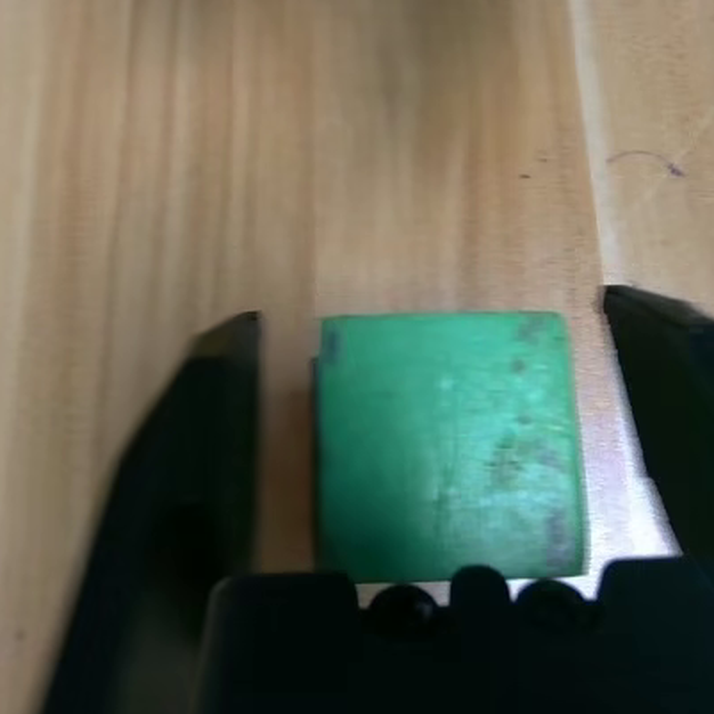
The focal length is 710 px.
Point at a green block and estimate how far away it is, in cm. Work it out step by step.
Pixel: (447, 412)
Opposite edges: (318, 450), (576, 444)
Span in pixels = sqrt((576 - 318)^2 + (450 - 444)^2) = 258 px
Actual span: about 4.3 cm
Distance = focal length * actual span / span in pixels = 710 * 4.3 / 258 = 11.8 cm
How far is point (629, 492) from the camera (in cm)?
18.4
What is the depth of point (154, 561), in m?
0.075
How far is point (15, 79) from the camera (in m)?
0.215
